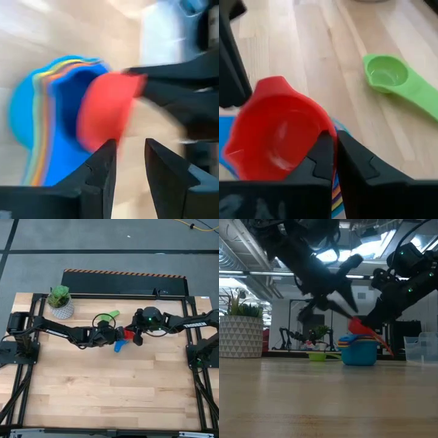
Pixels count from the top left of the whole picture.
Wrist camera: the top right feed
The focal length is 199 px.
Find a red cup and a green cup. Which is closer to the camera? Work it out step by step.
Red cup: at (277, 131), depth ≈ 12.8 cm
Green cup: at (408, 91), depth ≈ 21.7 cm
Depths: 12.8 < 21.7
Answer: red cup
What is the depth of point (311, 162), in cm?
6.9
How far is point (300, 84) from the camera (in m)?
0.252
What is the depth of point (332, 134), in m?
0.098
